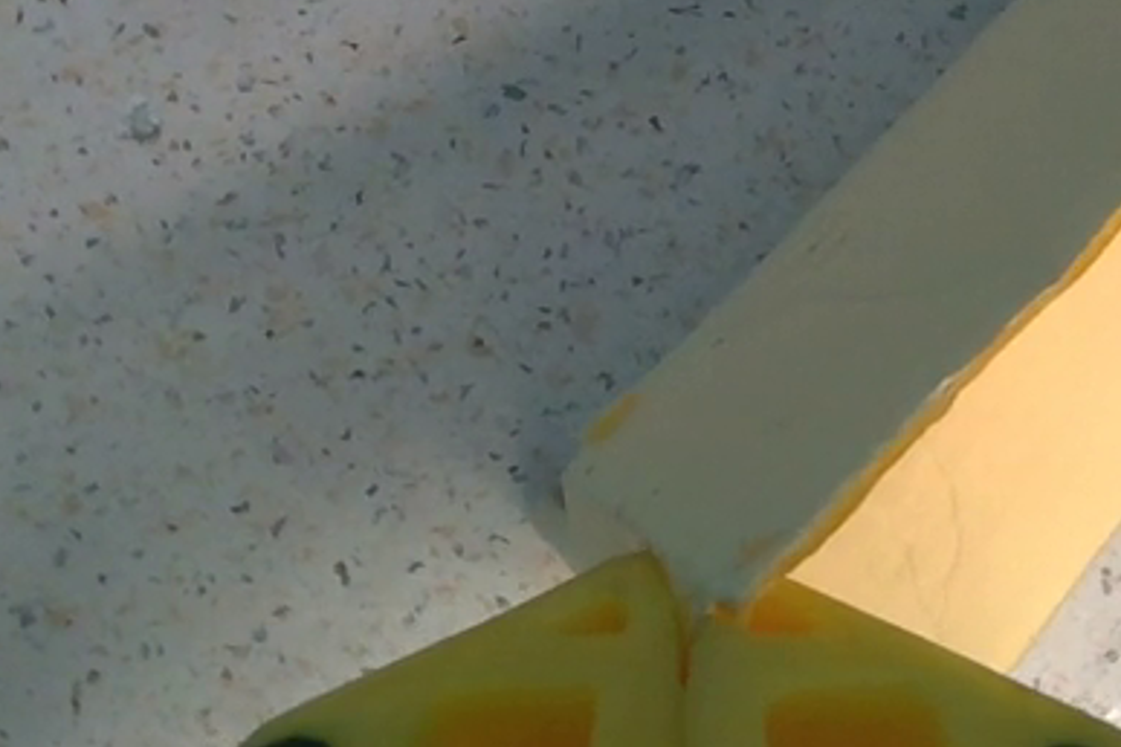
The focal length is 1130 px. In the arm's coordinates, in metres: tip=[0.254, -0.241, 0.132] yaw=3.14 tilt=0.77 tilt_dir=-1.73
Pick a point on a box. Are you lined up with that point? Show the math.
Box: pixel (1047, 209)
Where the gripper would land if it went straight down: (588, 574)
Offset right in the picture ≈ 0.035 m
Offset up in the picture ≈ 0.036 m
Picture right, in the arm's axes = (cos(yaw), sin(yaw)) = (cos(3.14), sin(3.14)) = (-1.000, 0.002)
Picture up, in the arm's axes = (-sin(yaw), cos(yaw)) = (-0.002, -1.000)
Move = offset right × picture right + offset up × picture up = 0.035 × (-1.000, 0.002) + 0.036 × (-0.002, -1.000) = (-0.035, -0.036) m
New position = tip + move = (0.254, -0.241) + (-0.035, -0.036) = (0.219, -0.277) m
Length of the move = √((-0.035)² + (-0.036)²) = 0.050 m
Lined up (within 0.02 m)? 0.050 ≥ 0.02, so no
